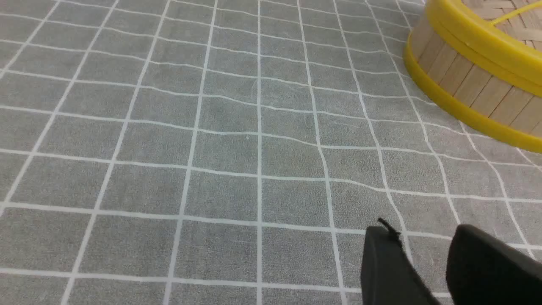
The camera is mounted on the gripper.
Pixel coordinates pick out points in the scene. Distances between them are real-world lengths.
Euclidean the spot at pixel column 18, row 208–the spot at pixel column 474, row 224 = 284 mm
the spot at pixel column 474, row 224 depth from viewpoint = 267 mm
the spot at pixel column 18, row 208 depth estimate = 208 mm
